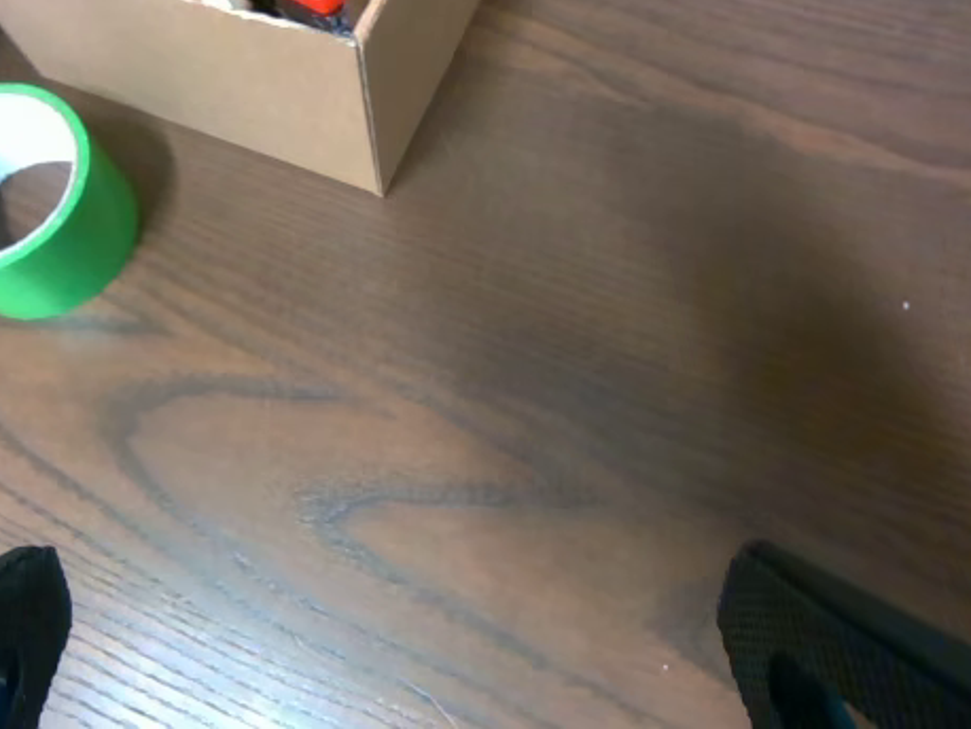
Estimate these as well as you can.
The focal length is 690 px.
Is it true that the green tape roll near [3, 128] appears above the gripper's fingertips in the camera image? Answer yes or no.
Yes.
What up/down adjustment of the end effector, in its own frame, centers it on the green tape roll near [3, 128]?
Go 3.3 centimeters up.
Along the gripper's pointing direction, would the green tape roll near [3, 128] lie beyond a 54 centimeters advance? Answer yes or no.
no
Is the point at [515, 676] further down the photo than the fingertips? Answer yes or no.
Yes.
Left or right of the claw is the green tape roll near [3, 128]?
Left for the green tape roll near [3, 128].
